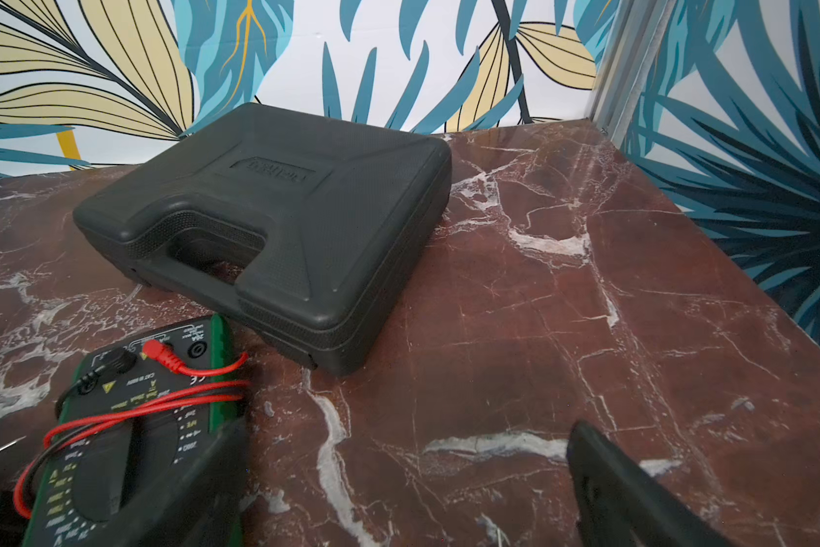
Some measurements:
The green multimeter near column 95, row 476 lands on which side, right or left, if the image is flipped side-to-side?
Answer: Right
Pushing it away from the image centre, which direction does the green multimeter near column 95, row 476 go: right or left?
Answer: Left
